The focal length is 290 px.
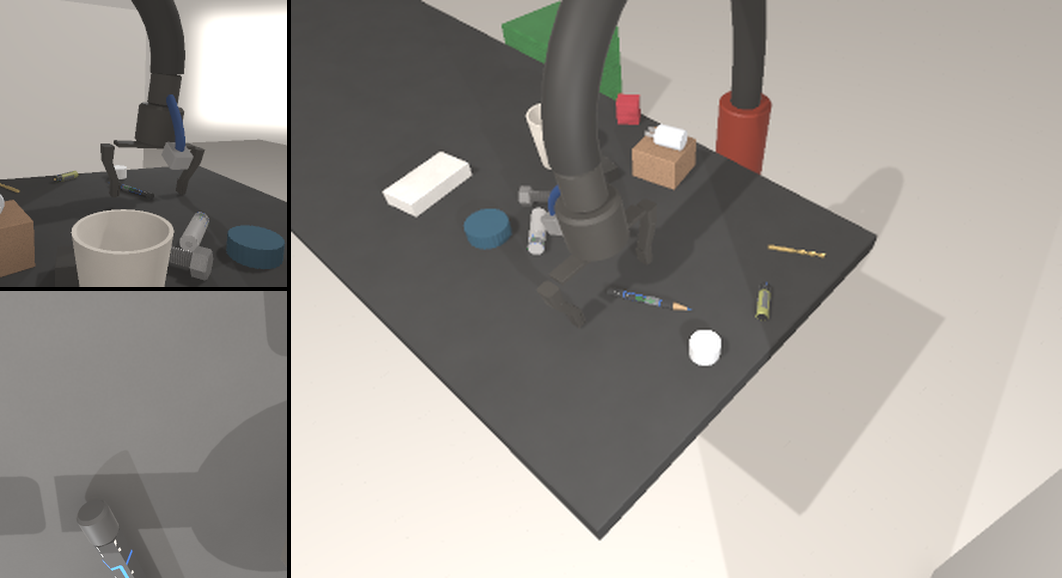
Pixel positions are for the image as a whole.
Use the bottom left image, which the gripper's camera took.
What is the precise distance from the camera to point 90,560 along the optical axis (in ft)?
0.337

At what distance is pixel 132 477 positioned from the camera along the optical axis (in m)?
0.089

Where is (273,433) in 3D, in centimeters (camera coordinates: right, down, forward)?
(3.8, 0.0, 9.1)

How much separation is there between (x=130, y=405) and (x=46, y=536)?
0.173 feet

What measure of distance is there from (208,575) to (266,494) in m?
0.041

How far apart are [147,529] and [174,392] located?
0.049m

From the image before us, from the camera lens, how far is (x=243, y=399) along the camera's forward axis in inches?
3.32

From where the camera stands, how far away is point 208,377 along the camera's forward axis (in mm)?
79

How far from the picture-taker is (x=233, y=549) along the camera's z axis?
112 millimetres

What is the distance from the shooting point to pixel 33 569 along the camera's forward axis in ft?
0.329

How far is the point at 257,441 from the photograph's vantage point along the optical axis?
0.092m

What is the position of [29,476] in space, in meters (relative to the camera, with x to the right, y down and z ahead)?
(-0.033, 0.012, 0.083)

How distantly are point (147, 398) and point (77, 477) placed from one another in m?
0.031

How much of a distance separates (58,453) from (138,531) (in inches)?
1.59

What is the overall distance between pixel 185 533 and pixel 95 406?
57mm

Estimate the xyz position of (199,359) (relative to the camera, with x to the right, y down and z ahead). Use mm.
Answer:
(14, -19, 76)

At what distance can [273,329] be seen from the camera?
7.7 centimetres

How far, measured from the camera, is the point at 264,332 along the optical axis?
3.01 inches
